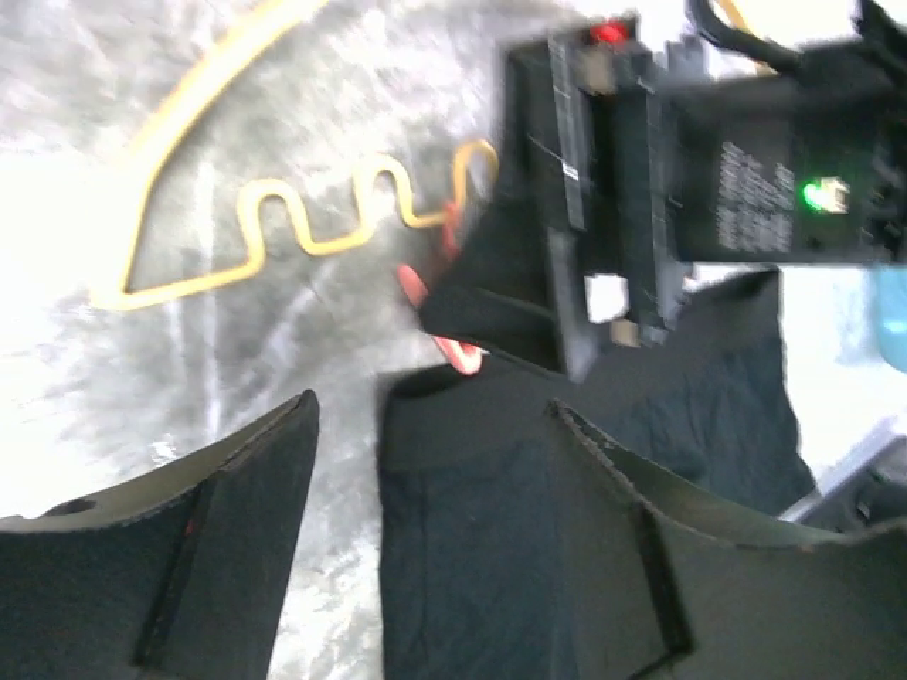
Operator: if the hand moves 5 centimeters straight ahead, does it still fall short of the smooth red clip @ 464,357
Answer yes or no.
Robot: Yes
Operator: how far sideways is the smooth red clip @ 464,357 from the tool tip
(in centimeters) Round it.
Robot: 1 to the right
